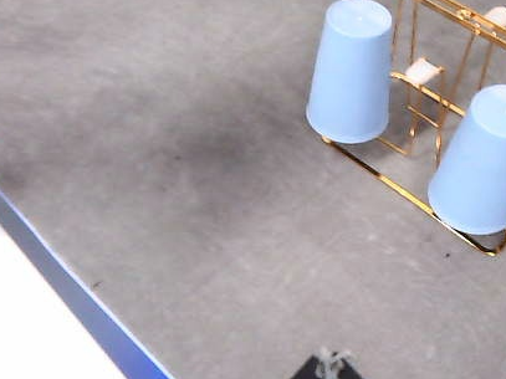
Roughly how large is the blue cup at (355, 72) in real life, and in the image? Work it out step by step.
Physical size: about 12.2 cm
Endpoints: (342, 142), (369, 1)
Size in pixels = sqrt((369 - 342)^2 + (142 - 1)^2) = 144 px
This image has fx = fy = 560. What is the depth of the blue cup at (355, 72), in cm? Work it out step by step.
Distance = focal length * physical size / size in pixels = 560 * 12.2 / 144 = 47.4 cm
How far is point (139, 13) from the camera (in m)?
0.698
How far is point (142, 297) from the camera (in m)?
0.512
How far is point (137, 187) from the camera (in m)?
0.571
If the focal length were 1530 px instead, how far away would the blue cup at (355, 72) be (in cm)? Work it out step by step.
Distance = focal length * physical size / size in pixels = 1530 * 12.2 / 144 = 129.6 cm
